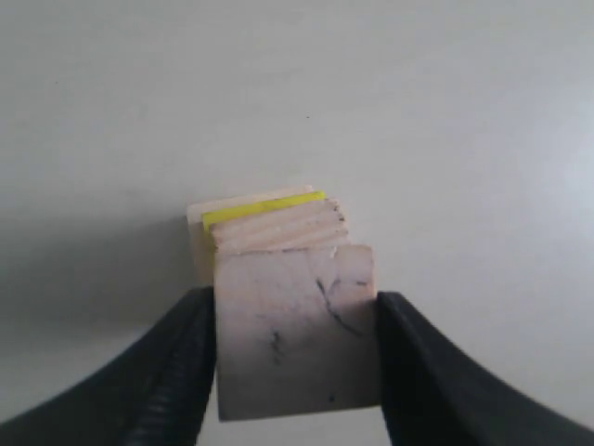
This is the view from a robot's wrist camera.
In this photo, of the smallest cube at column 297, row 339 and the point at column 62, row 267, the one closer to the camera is the smallest cube at column 297, row 339.
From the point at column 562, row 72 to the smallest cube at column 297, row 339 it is 42.3 cm.
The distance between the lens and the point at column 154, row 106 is 34.5 cm.
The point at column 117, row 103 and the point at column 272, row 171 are 12.5 cm apart.
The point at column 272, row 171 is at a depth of 35.8 cm.
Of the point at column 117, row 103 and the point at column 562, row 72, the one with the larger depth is the point at column 562, row 72.
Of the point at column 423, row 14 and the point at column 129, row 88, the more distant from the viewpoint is the point at column 423, row 14.
